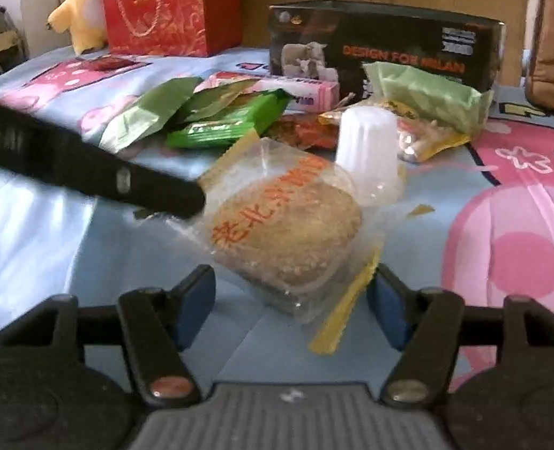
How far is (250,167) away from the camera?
17.0 cm

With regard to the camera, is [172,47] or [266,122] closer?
[266,122]

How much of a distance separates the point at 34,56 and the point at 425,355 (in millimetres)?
904

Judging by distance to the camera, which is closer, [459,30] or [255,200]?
[255,200]

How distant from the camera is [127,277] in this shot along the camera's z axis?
0.501 ft

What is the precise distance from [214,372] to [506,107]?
346mm

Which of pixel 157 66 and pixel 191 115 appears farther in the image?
pixel 157 66

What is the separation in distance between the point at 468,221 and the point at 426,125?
0.084m

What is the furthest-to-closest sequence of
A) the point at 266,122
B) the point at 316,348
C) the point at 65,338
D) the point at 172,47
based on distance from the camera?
1. the point at 172,47
2. the point at 266,122
3. the point at 316,348
4. the point at 65,338

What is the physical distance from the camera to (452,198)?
0.201m

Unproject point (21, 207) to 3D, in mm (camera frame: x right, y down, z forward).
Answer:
(-161, -7, 215)

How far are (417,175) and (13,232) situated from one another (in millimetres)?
238

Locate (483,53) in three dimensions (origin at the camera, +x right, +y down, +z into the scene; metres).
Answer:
(0.144, -0.116, 0.232)

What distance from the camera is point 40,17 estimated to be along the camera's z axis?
660mm

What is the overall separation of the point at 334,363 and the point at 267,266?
0.041m

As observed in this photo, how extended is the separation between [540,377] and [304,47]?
31.4 centimetres

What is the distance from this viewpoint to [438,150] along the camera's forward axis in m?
0.233

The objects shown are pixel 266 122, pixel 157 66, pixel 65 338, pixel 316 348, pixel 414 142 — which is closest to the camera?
pixel 65 338

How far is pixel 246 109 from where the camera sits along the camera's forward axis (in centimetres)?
24.8

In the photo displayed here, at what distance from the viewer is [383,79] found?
24.8 centimetres

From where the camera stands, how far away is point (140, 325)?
3.03 inches

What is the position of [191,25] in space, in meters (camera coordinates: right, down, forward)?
(-0.120, -0.268, 0.487)

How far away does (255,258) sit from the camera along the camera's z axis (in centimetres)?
13.5
